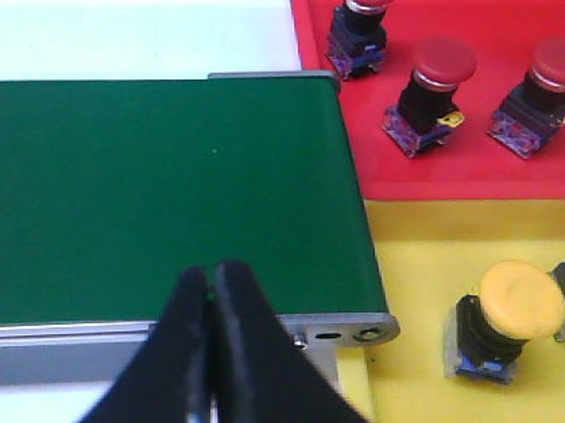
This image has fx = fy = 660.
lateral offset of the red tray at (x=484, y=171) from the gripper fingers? Around 6.9 in to the right.
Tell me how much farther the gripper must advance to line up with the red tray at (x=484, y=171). That'd be 12.0 in.
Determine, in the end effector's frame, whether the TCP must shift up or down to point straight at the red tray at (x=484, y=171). You'd move down.
